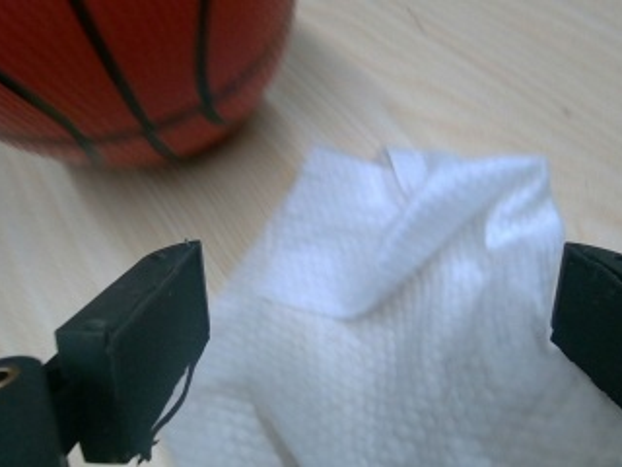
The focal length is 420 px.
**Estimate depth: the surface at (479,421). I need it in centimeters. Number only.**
11.3

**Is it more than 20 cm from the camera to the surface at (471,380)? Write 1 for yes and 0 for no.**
0

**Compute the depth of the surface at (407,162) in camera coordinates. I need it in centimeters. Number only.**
16.7

